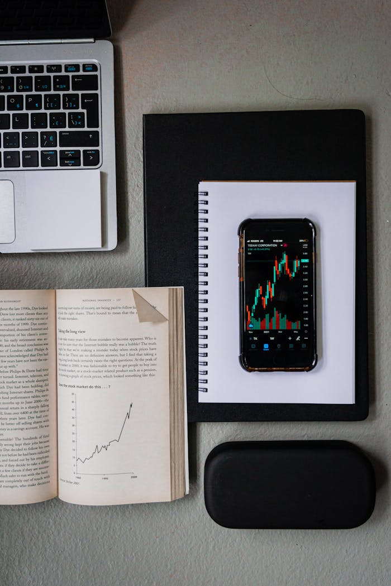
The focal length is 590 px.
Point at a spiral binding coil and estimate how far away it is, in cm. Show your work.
Location: (203, 291)
Opposite edges: (201, 391), (203, 191)
Size in pixels = √((203 - 201)² + (391 - 191)²) = 200 px
Actual size ≈ 19.2 cm
Depth = focal length · actual size / size in pixels = 590 · 19.2 / 200 = 56.6 cm
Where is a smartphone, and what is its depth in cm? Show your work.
Location: (276, 294)
Opposite edges: (276, 219), (277, 369)
Size in pixels = √((277 - 276)² + (369 - 219)²) = 150 px
Actual size ≈ 14.2 cm
Depth = focal length · actual size / size in pixels = 590 · 14.2 / 150 = 55.9 cm
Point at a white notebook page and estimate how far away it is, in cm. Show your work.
Location: (328, 290)
Opposite edges: (277, 402), (279, 183)
Size in pixels = √((279 - 277)² + (402 - 183)²) = 219 px
Actual size ≈ 21.0 cm
Depth = focal length · actual size / size in pixels = 590 · 21.0 / 219 = 56.6 cm
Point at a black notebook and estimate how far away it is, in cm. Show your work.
Location: (249, 162)
Opposite edges: (235, 115), (275, 419)
Size in pixels = √((275 - 235)² + (419 - 115)²) = 307 px
Actual size ≈ 29.5 cm
Depth = focal length · actual size / size in pixels = 590 · 29.5 / 307 = 56.7 cm
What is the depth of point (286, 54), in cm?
57.7
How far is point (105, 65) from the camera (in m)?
0.567
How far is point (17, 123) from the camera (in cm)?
56.5
